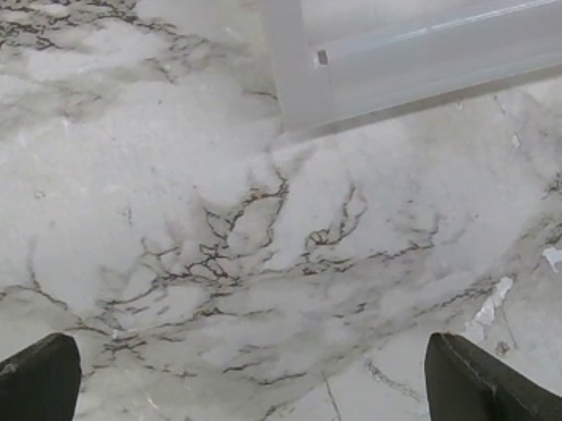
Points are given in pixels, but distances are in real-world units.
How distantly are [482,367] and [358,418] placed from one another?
139 millimetres

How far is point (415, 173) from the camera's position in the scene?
0.242 meters

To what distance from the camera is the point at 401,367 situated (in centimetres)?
24.6

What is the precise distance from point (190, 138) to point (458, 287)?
0.108m

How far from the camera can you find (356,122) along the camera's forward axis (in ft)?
0.786

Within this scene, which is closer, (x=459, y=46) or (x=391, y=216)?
(x=459, y=46)

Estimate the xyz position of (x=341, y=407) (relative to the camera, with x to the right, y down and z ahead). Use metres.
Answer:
(0.022, 0.072, 0.247)

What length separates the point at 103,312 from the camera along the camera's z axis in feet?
0.798

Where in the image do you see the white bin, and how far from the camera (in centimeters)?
[436, 51], 19.8 centimeters

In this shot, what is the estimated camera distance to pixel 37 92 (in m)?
0.238

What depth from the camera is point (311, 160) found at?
24.1cm

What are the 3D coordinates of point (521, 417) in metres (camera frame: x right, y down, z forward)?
(0.034, 0.029, 0.093)

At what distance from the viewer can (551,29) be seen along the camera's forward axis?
198 millimetres

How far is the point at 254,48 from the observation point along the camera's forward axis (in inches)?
9.39

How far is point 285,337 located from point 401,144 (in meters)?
0.080

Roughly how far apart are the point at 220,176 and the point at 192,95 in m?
0.029

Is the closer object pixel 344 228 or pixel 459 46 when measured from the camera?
pixel 459 46
